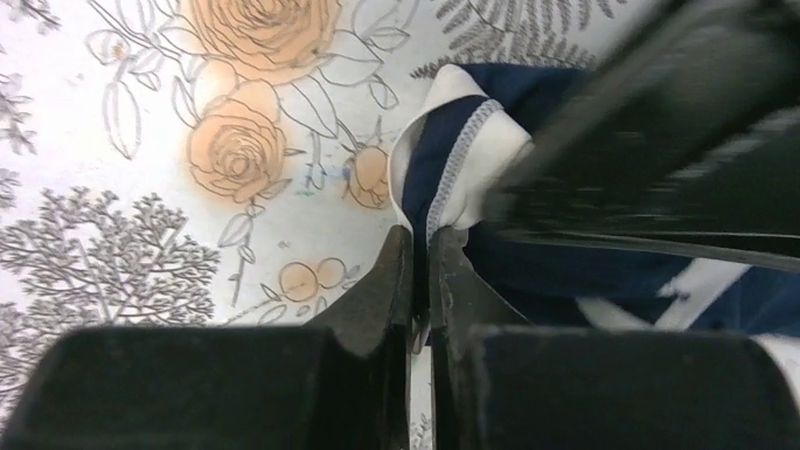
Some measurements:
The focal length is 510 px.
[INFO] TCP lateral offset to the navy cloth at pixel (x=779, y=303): 131 mm right.
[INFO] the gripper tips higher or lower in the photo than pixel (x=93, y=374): Higher.
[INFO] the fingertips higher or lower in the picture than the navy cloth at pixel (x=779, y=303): Higher.
